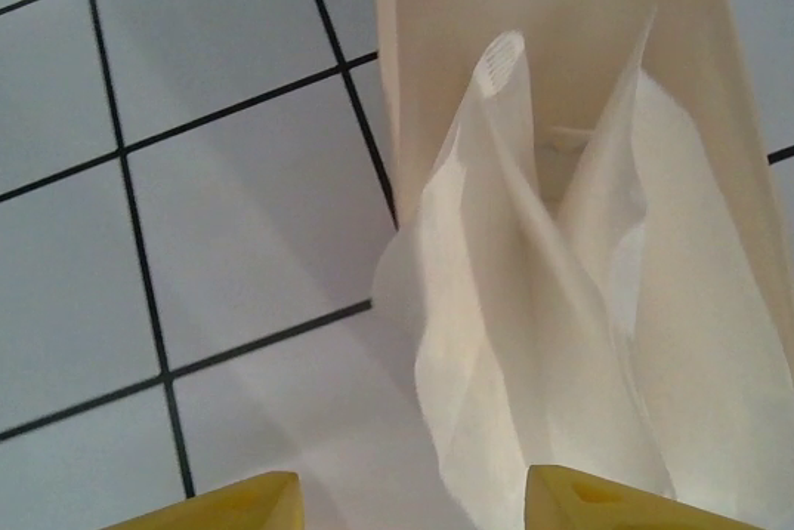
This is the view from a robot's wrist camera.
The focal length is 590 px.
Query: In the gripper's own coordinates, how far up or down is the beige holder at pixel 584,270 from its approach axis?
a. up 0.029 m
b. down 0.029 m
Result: a. up 0.029 m
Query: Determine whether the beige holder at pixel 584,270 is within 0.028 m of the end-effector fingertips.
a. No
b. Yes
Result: a. No
